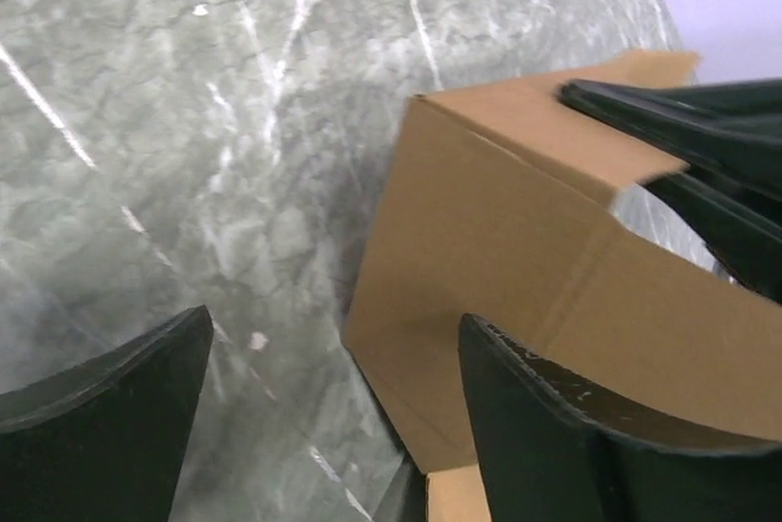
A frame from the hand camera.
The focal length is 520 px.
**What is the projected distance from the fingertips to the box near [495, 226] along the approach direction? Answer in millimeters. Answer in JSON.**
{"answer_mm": 11}

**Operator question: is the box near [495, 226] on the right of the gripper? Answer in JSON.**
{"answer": true}

